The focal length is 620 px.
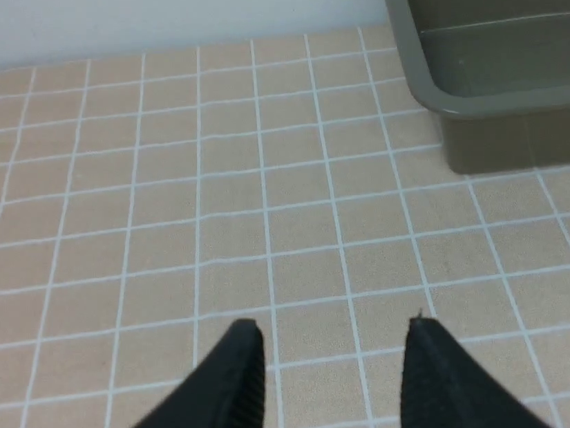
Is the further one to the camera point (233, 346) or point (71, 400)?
point (71, 400)

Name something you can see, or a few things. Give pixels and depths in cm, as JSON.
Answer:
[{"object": "box", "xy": [499, 100], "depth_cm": 35.2}]

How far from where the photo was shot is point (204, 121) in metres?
0.500

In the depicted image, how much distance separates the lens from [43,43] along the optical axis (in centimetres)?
55.4

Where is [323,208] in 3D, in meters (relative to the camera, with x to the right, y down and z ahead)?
(0.027, -0.004, 0.433)

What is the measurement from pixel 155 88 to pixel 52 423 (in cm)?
28.2

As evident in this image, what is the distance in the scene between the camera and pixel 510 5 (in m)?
0.511

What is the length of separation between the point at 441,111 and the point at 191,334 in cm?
19.9

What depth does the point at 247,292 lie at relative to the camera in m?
0.397

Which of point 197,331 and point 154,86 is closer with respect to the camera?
point 197,331

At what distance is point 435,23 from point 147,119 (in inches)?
10.08

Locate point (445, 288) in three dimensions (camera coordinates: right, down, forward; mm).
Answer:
(100, 46, 383)

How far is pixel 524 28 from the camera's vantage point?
522 millimetres

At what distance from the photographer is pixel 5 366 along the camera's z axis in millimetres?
383

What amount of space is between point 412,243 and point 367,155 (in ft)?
0.282

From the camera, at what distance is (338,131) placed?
47.9 centimetres

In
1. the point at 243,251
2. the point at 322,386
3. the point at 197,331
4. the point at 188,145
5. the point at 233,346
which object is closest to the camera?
the point at 233,346

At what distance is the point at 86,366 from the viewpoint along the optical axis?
37.7 centimetres
